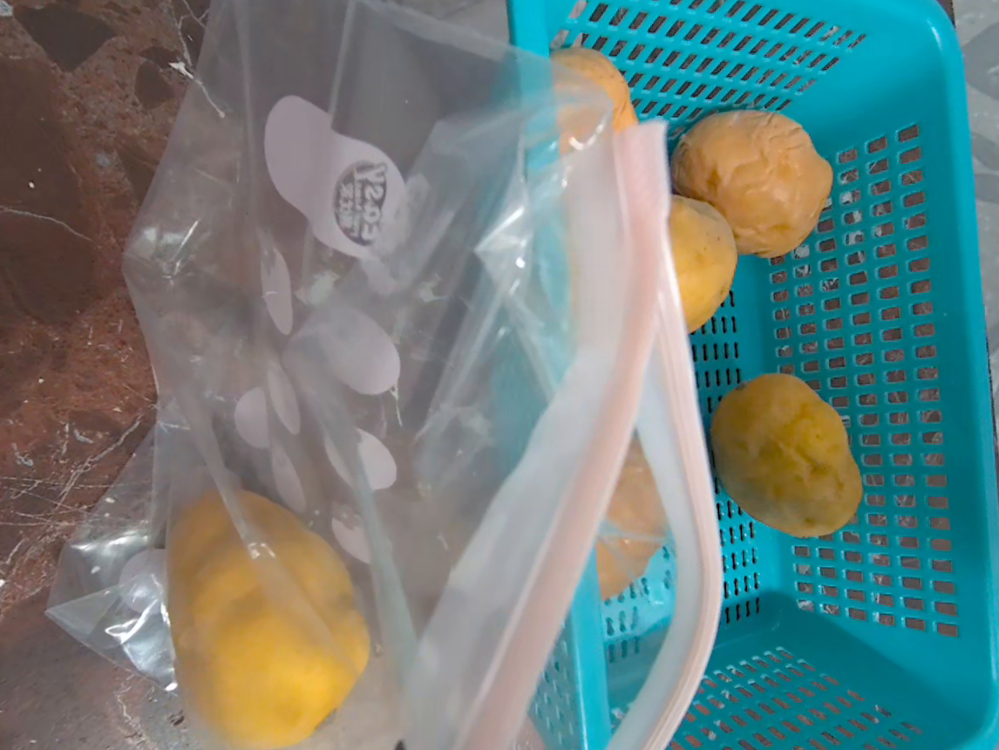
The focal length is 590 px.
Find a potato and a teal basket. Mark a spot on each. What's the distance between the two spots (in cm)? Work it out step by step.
Potato: at (786, 470), depth ~ 30.9 cm
Teal basket: at (845, 713), depth ~ 30.6 cm
Gap in the image plane ~ 12.3 cm
Depth gap = 30.9 - 30.6 = 0.3 cm
Total distance = sqrt(gap in the image plane**2 + depth gap**2) = sqrt(12.3**2 + 0.3**2) = 12.3 cm
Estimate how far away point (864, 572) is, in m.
0.338
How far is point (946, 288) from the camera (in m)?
0.296
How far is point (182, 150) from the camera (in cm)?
24.2
